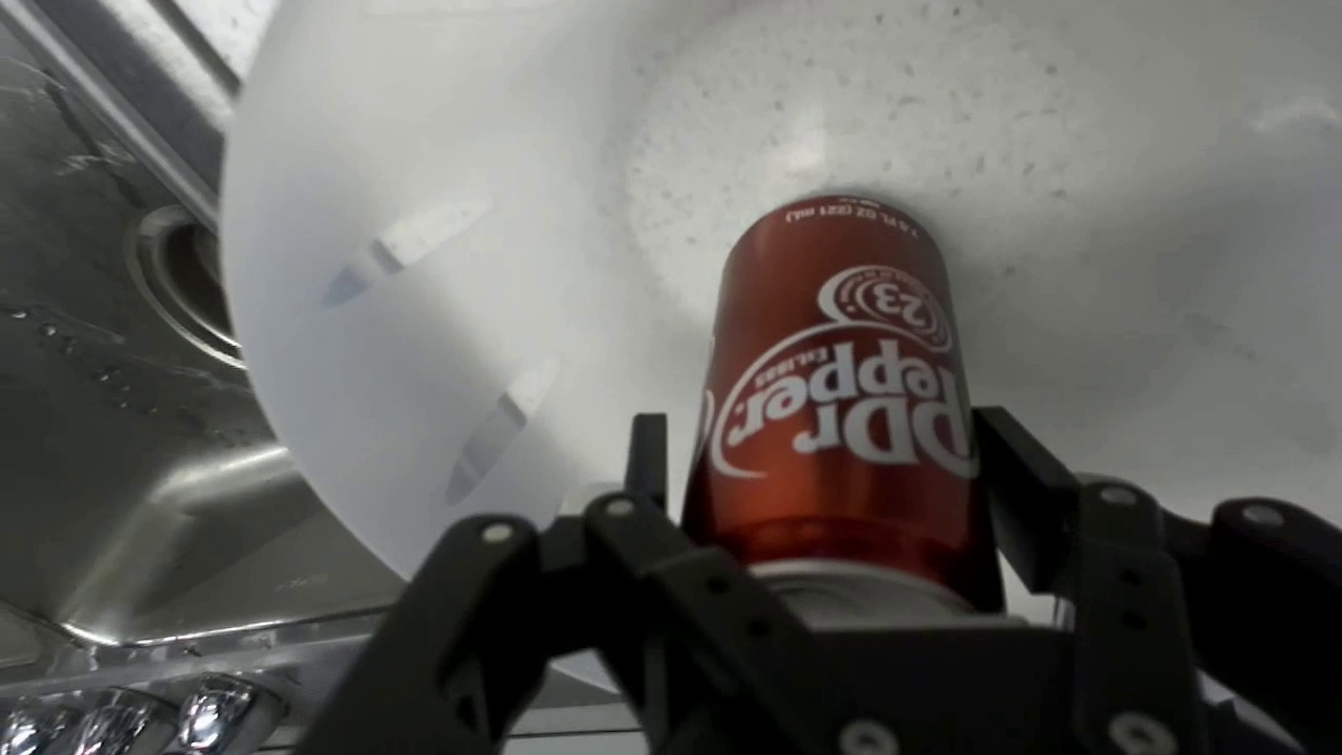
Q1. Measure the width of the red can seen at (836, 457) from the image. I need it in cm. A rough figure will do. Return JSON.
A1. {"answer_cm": 5}

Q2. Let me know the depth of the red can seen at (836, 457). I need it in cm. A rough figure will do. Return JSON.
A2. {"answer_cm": 13}

